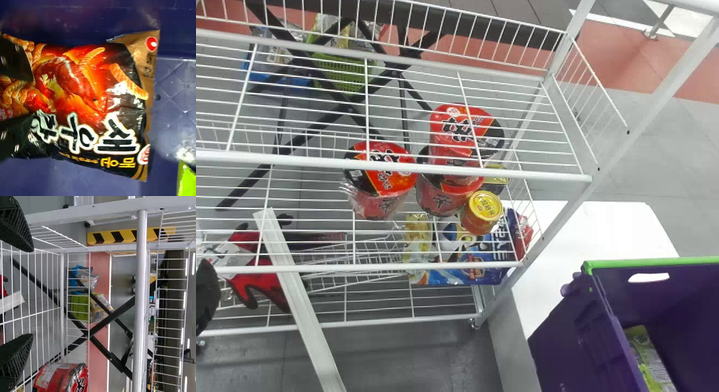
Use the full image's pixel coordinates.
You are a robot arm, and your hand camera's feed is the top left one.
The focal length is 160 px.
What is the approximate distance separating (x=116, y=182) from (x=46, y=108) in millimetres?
131

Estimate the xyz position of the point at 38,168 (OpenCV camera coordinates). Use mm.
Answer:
(-81, 97, 216)

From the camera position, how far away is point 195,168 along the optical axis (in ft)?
0.68

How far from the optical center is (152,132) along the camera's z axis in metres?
0.22

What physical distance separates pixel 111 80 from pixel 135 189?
0.14 meters

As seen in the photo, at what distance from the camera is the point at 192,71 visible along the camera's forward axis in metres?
0.22

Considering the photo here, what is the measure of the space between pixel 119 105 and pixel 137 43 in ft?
0.23

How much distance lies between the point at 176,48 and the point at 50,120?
7.04 inches

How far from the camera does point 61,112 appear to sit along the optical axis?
0.18 meters

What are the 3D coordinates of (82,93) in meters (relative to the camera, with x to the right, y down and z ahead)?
(-0.016, -0.005, 0.172)

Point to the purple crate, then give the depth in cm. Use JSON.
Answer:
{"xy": [185, 94], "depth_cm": 21.8}

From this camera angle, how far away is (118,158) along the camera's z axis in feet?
0.58

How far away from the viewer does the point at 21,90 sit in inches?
7.25

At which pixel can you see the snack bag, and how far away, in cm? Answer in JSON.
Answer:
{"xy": [78, 106], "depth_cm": 17.4}

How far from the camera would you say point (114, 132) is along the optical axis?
0.571 feet

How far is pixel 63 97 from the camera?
0.582 feet
